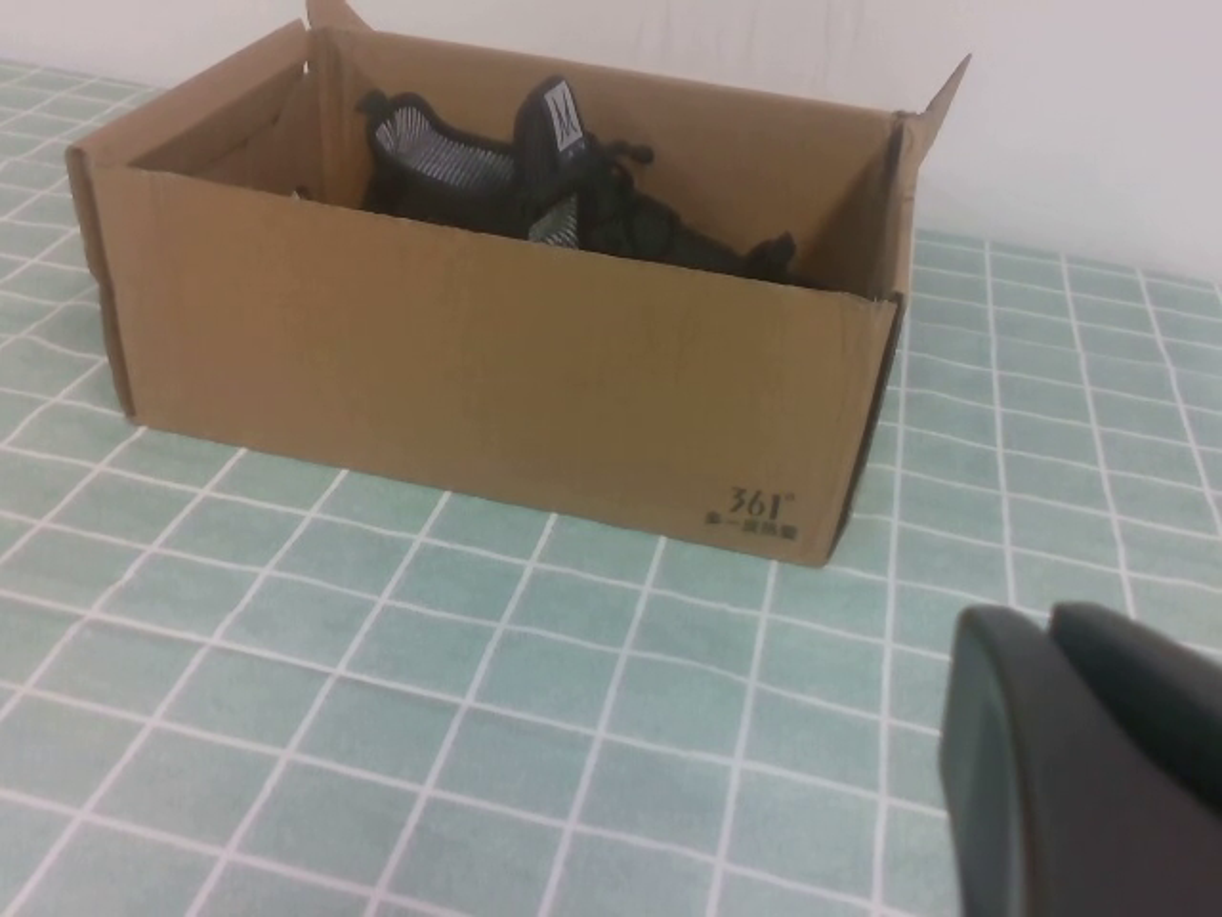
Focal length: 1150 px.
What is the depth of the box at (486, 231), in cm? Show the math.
Physical size ≈ 31.7 cm
Edges: (73, 147), (899, 316)
Apparent size = √((899 − 73)² + (316 − 147)²) = 843 px
Distance = focal length × physical size / apparent size = 1150 × 31.7 / 843 = 43.2 cm
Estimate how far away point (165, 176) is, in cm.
43.6
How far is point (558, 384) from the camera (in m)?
0.448
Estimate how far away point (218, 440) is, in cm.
51.3
